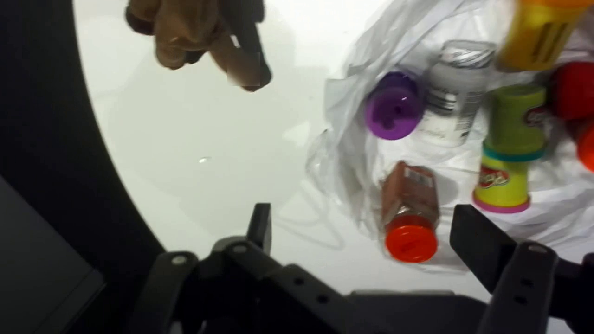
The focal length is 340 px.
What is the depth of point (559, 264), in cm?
11.4
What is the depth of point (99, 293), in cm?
203.4
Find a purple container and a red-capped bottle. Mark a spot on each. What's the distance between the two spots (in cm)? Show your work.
Purple container: at (393, 114), depth ≈ 28.7 cm
Red-capped bottle: at (412, 210), depth ≈ 30.3 cm
Gap across the image ≈ 8.6 cm
Depth gap = 30.3 - 28.7 = 1.6 cm
Total distance = √(gap across the image² + depth gap²) = √(8.6² + 1.6²) = 8.7 cm
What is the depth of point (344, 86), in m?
0.27
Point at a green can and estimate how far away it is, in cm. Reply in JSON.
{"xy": [515, 118], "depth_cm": 28.1}
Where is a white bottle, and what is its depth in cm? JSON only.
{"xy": [449, 99], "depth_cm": 28.3}
